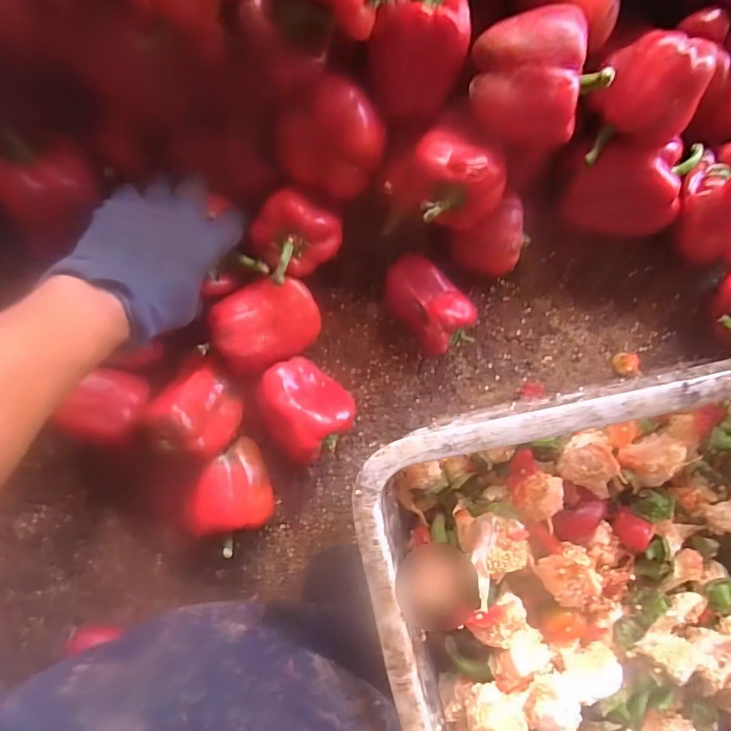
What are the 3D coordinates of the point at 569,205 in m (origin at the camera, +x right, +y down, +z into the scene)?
(0.211, -0.158, 0.518)

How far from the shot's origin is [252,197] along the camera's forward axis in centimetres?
55.4

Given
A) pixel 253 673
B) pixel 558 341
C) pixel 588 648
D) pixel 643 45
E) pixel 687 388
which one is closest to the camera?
pixel 253 673

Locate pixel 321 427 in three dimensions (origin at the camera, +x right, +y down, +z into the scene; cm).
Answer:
(-4.1, 6.6, 50.8)

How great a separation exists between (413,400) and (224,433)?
20.2 cm

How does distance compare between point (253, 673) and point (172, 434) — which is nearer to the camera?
point (253, 673)

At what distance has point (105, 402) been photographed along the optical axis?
52.5cm

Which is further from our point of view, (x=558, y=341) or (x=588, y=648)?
(x=558, y=341)

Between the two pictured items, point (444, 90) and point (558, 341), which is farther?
point (558, 341)

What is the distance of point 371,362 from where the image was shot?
0.569 meters

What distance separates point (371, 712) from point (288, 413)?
28.3 cm

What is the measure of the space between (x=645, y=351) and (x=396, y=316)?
0.280 metres

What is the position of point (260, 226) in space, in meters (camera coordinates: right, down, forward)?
(-0.092, -0.122, 0.501)

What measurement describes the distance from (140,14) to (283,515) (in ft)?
1.468

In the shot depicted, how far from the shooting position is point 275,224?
0.496m

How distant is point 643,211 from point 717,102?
0.114m

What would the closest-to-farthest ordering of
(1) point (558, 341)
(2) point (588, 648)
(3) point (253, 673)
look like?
1. (3) point (253, 673)
2. (2) point (588, 648)
3. (1) point (558, 341)

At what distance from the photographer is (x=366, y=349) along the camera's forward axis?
0.571 m

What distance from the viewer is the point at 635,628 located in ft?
1.133

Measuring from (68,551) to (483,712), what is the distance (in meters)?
0.507

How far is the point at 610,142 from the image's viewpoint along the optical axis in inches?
18.57

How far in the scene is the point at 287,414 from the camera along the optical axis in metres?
0.510

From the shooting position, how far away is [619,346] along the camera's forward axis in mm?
544
